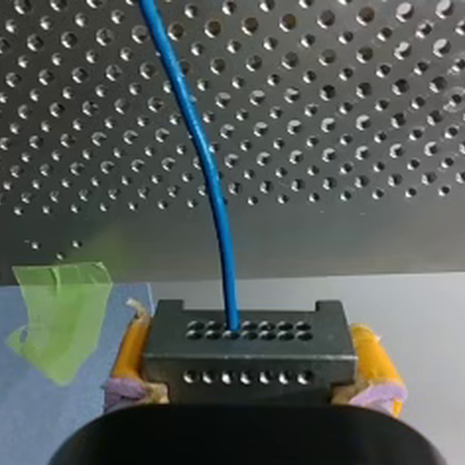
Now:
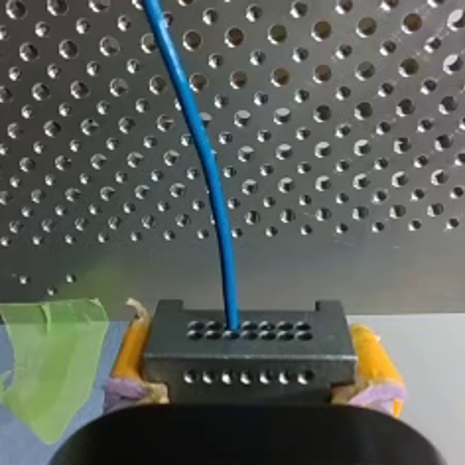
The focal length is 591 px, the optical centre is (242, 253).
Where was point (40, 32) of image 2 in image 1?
[45, 25]
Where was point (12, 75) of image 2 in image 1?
[22, 63]
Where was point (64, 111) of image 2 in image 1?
[67, 94]
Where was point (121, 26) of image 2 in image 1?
[115, 19]
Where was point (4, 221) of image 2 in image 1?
[17, 193]
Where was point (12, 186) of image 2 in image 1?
[23, 161]
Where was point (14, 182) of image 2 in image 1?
[25, 157]
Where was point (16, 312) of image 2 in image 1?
[29, 275]
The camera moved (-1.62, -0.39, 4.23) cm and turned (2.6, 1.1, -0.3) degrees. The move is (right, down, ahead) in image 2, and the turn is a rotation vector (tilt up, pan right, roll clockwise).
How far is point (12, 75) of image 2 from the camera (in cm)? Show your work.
Match in image 1: (22, 63)
Lens distortion: small
Corrected for the turn = (22, 63) rotated by (-2.6, -1.1, 0.3) degrees = (13, 90)
Parallax in y = 90 - 75 = 15 px
Pixels from centre = 90 - 253 = -163 px
Depth = (focal length * move down - pixels from centre * move ahead) / parallax = (591 * (-0.39) - (-163) * 4.23) / 15 = (-230.49 - (-689.49)) / 15 = 459 / 15 = 30.6 cm
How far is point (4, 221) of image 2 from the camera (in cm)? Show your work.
Match in image 1: (17, 193)
Lens distortion: small
Corrected for the turn = (17, 193) rotated by (-2.6, -1.1, 0.3) degrees = (5, 218)
Parallax in y = 218 - 221 = -3 px, too small to triangulate
Depth: about 35.1 cm
